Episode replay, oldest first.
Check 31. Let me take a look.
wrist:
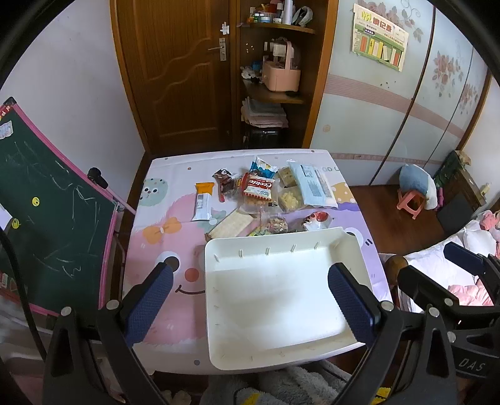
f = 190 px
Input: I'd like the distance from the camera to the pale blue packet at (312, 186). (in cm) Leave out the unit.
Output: 49.6
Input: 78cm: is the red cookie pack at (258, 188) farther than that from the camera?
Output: no
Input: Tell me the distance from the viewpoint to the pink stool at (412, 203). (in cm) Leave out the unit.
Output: 133.5
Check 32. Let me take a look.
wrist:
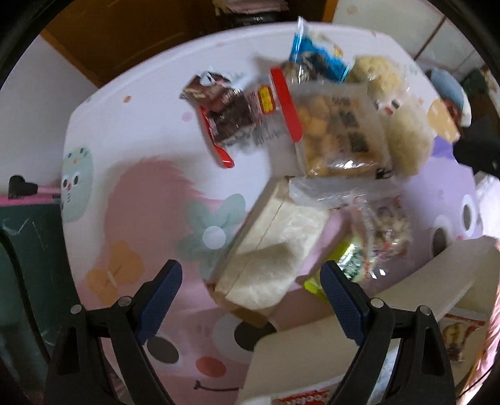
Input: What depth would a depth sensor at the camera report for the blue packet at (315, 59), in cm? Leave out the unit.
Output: 12.4
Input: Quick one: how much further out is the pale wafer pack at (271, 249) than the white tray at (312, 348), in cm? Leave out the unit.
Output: 4.7
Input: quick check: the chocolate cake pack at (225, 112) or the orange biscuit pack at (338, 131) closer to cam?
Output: orange biscuit pack
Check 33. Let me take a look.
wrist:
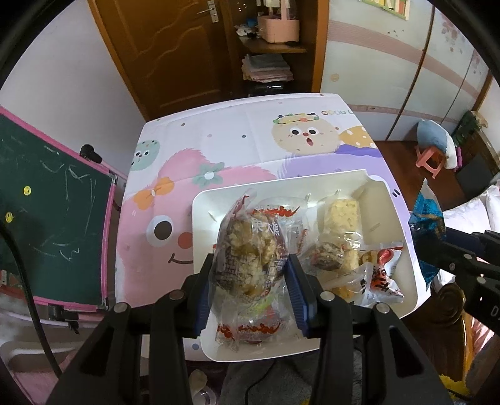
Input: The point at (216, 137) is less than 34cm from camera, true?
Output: no
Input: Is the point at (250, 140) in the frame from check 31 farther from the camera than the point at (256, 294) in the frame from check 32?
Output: yes
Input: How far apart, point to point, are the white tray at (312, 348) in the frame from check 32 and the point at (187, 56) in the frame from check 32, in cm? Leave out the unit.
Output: 34.8
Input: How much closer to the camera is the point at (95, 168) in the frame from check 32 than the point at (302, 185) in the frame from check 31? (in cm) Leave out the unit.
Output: 30.1
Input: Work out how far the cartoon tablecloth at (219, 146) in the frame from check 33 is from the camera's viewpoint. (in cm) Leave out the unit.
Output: 44.2
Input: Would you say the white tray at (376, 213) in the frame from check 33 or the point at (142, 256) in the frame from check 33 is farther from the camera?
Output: point at (142, 256) in the frame from check 33
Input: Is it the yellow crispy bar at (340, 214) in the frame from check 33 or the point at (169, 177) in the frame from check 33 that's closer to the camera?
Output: yellow crispy bar at (340, 214) in the frame from check 33
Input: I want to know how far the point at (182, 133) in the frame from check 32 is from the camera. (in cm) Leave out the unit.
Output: 17.9
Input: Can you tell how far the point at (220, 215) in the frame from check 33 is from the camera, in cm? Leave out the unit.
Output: 34.9
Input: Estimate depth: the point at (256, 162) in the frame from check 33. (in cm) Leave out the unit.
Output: 41.0
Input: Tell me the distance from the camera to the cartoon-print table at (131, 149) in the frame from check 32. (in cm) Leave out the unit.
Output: 18.2
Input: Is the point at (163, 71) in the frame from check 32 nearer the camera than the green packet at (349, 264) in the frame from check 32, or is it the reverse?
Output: green packet at (349, 264) in the frame from check 32
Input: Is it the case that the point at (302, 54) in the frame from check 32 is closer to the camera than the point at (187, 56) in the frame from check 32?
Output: yes
